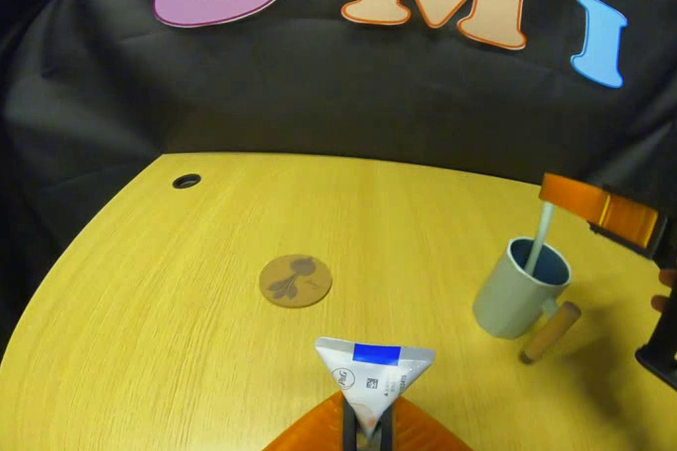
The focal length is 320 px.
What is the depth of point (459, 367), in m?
0.29
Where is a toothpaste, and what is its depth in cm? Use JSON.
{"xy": [375, 372], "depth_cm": 12.5}
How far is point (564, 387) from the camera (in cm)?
28.3
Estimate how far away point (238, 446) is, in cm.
20.3
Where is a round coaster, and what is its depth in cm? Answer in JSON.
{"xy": [296, 280], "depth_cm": 35.3}
